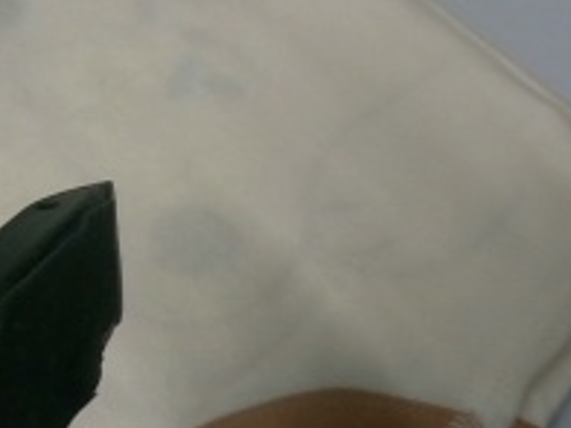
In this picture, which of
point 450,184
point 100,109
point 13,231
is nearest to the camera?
point 13,231

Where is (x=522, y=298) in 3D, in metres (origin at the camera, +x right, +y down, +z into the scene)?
(0.059, 0.021, 0.155)

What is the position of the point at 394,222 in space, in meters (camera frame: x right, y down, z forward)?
(0.029, 0.002, 0.167)

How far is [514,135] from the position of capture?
17.5 cm

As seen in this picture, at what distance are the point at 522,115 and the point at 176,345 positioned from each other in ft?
0.374

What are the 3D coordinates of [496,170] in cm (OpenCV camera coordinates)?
(5.8, -1.2, 17.1)

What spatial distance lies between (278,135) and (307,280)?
0.147 feet

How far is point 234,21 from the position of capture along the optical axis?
7.91 inches

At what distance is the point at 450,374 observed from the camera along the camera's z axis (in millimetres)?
149

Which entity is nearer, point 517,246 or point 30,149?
point 517,246

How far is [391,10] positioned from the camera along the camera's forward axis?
0.650 feet

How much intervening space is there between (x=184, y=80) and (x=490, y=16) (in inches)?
3.85

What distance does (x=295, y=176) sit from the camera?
0.175 m

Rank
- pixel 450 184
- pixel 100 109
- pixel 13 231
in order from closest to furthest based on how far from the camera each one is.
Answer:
pixel 13 231 < pixel 450 184 < pixel 100 109

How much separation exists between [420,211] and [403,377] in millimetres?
44

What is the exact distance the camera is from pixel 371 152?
0.579 feet

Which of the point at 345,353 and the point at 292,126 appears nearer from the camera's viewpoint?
the point at 345,353

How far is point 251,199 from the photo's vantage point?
173 mm

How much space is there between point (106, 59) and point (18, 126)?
3.3 cm

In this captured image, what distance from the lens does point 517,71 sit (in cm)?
18.4

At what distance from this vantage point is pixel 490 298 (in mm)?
156

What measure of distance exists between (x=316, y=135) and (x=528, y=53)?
0.231ft
